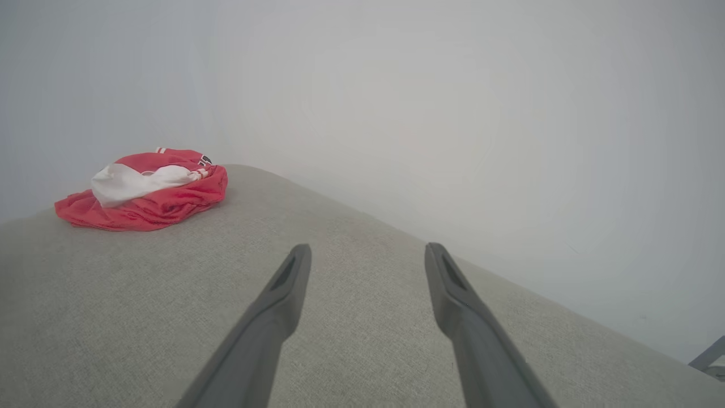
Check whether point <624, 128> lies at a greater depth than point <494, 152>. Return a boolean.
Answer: False
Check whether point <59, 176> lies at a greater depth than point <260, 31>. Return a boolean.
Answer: True
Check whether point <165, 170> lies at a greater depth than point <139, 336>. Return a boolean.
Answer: True
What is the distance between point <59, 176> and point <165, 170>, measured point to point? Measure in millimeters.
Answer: 708 millimeters.
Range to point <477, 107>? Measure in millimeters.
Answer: 482 millimeters.
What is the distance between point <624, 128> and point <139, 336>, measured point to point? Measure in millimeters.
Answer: 643 millimeters.
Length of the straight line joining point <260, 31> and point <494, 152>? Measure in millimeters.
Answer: 611 millimeters.
